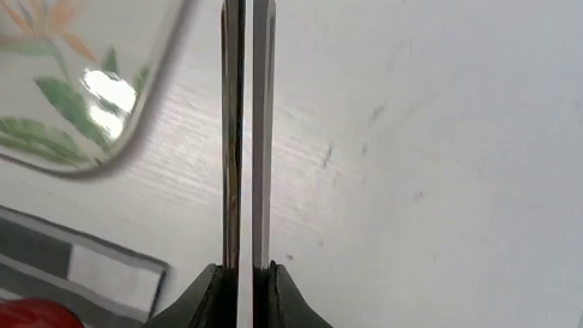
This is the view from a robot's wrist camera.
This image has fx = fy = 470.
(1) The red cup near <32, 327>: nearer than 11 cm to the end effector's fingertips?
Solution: no
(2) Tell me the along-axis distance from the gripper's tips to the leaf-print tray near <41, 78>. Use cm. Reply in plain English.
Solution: The forward distance from the fingertips along the gripper's axis to the leaf-print tray near <41, 78> is 18.1 cm.
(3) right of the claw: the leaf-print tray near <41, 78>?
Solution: no
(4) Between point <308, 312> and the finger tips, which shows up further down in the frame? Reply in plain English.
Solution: Point <308, 312> is further down in the frame.
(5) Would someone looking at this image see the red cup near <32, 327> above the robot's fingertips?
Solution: No.
